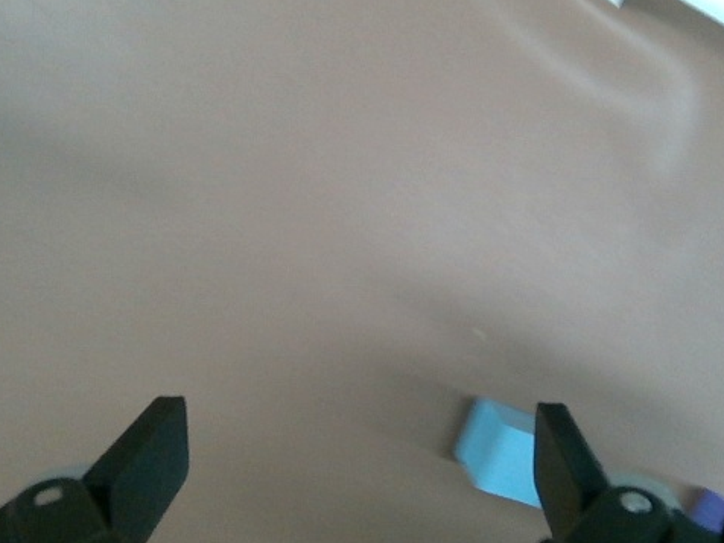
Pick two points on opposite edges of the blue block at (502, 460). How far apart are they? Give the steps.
Real span ≈ 7.3 cm
Opposite edges: (491, 493), (519, 411)
Span in the image = √((519 - 491)² + (493 - 411)²) = 87 px
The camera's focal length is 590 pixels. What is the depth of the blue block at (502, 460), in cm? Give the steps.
Depth = focal length · real span / span in the image = 590 · 7.3 / 87 = 49.5 cm
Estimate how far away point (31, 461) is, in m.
0.46
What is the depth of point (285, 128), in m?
0.48
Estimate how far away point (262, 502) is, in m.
0.50
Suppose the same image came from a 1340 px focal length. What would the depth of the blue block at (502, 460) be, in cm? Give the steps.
Depth = focal length · real span / span in the image = 1340 · 7.3 / 87 = 112.4 cm
